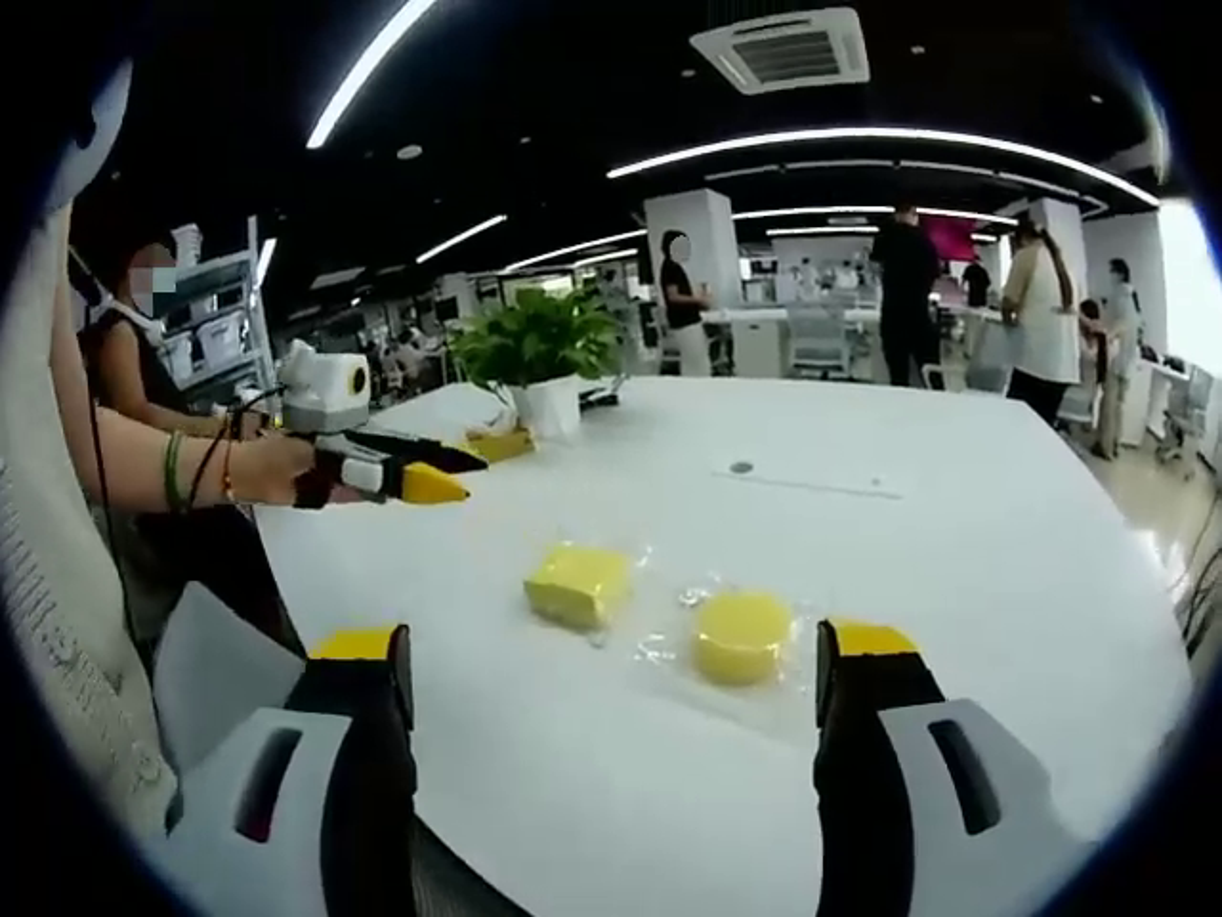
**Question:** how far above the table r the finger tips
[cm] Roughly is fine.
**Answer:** 18 cm

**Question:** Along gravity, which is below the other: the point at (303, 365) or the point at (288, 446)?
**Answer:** The point at (288, 446)

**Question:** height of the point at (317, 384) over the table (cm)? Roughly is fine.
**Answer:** 27 cm

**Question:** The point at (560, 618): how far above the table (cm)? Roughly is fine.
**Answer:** 0 cm

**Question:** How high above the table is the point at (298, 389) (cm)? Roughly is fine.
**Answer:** 27 cm

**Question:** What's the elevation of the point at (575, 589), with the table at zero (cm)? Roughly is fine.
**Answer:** 4 cm

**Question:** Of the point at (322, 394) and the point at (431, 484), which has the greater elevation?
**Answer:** The point at (322, 394)

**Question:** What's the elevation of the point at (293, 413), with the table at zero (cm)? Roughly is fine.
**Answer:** 25 cm

